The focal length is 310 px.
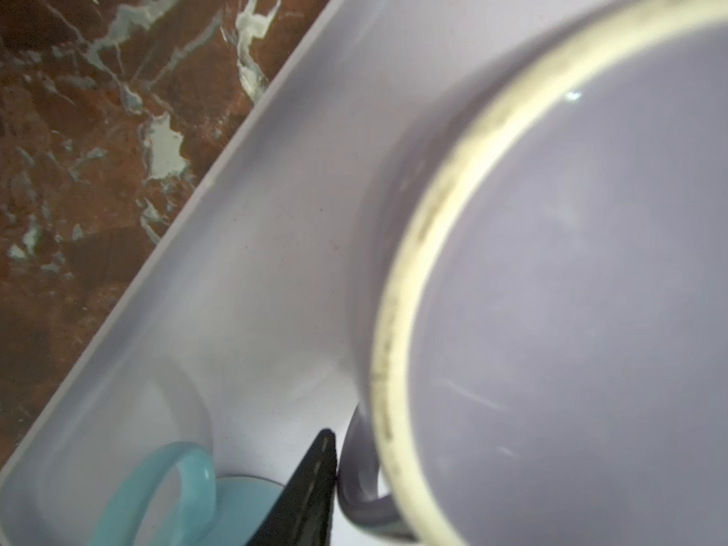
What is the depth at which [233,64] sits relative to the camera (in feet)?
0.36

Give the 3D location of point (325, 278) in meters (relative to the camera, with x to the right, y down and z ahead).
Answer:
(-0.015, 0.002, 0.121)

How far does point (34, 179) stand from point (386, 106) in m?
0.13

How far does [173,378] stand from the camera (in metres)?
0.13

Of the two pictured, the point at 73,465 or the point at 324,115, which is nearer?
the point at 324,115

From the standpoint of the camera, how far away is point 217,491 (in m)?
0.13

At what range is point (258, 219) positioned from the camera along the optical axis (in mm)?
118

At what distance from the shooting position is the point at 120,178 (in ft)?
0.40

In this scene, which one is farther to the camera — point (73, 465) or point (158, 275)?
point (73, 465)

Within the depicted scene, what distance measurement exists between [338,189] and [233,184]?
3.6 centimetres

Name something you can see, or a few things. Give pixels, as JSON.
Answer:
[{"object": "handle", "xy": [361, 501]}]

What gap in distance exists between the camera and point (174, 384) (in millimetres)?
134

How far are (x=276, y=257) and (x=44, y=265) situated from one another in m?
0.09

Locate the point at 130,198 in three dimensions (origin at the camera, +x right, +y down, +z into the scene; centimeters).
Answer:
(-8.7, -2.6, 12.2)

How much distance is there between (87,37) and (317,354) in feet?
0.43

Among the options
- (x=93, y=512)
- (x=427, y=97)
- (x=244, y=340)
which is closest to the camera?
(x=427, y=97)

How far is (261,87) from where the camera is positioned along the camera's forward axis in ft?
0.36

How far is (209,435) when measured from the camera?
0.456 ft
